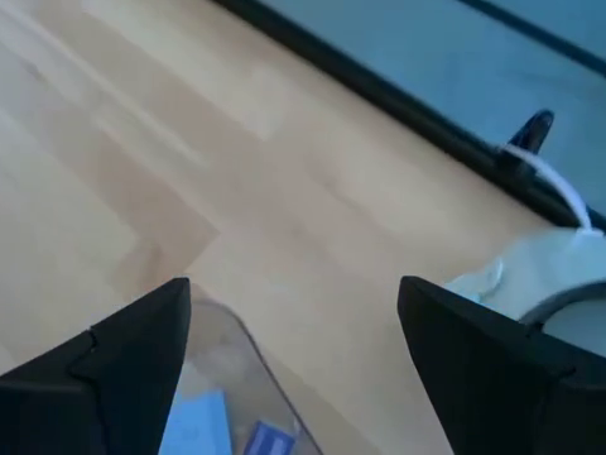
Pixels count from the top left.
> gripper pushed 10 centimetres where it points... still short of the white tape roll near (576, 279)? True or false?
false
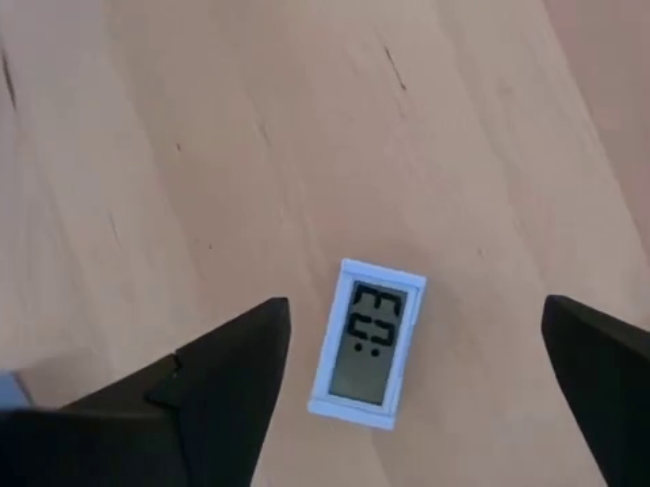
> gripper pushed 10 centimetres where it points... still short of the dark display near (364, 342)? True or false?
false
